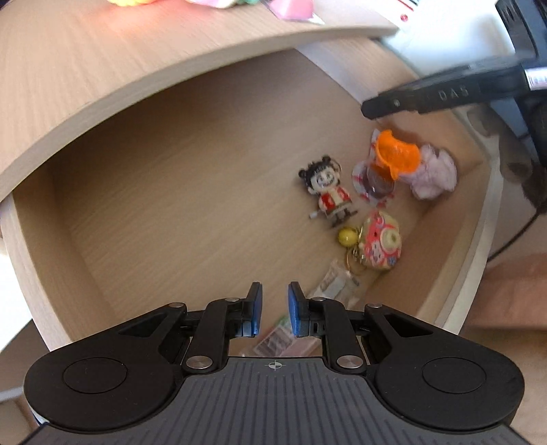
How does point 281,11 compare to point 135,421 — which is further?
point 281,11

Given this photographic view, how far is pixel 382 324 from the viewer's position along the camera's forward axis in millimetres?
76

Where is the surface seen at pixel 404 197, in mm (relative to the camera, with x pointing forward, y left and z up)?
(292, -164, 36)

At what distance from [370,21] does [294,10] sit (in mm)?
132

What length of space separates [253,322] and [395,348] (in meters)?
0.06

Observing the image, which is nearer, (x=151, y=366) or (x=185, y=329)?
(x=151, y=366)

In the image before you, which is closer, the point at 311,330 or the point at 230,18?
the point at 311,330

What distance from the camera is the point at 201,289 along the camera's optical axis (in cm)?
20.4

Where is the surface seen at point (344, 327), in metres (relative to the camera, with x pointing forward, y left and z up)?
(0.077, -0.023, -0.034)

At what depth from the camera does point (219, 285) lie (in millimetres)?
209

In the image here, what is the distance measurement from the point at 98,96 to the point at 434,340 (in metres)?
0.18

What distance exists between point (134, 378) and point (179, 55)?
15.5cm

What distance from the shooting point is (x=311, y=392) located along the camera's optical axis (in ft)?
0.16

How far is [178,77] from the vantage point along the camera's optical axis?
0.12 meters

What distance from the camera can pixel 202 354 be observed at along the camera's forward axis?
6.2 centimetres

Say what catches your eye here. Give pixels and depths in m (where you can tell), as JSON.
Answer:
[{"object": "desktop", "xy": [103, 65], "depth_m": 0.101}, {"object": "drawer", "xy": [143, 192]}]

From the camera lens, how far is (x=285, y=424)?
4.0cm

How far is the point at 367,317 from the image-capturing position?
85 millimetres
